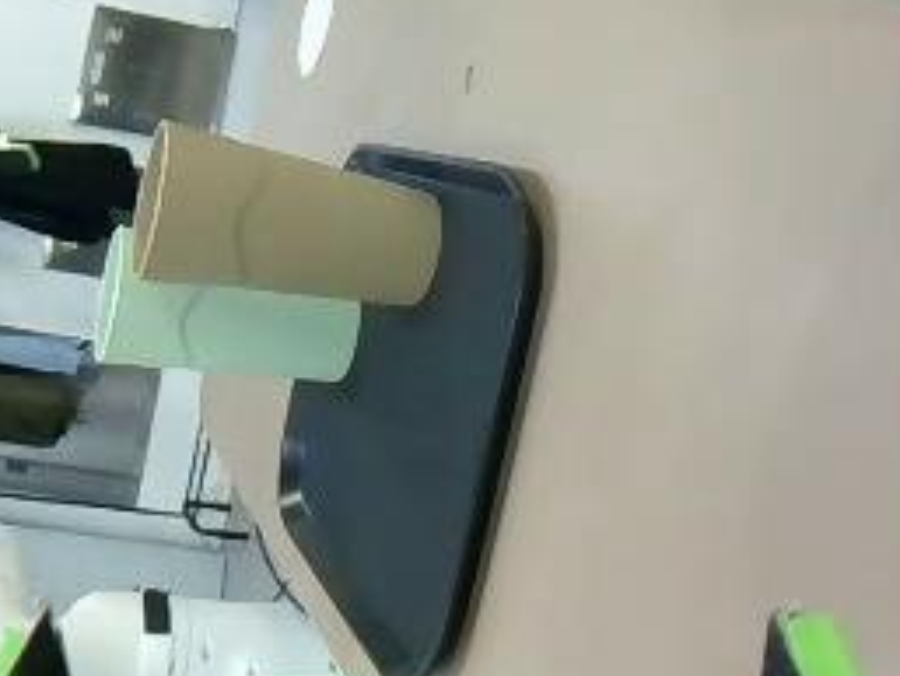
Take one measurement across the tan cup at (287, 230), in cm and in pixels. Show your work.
Real span: about 7.0 cm
Edges: (275, 288), (304, 158)
Apparent span = sqrt((304 - 275)^2 + (288 - 158)^2) = 133 px
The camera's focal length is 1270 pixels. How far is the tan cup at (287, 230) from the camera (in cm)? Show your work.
Depth = focal length * real span / apparent span = 1270 * 7.0 / 133 = 66.8 cm
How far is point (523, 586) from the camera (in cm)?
53.6
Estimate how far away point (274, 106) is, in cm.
116.7
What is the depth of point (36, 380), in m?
4.366
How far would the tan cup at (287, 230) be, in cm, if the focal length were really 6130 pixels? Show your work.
Depth = focal length * real span / apparent span = 6130 * 7.0 / 133 = 322.6 cm
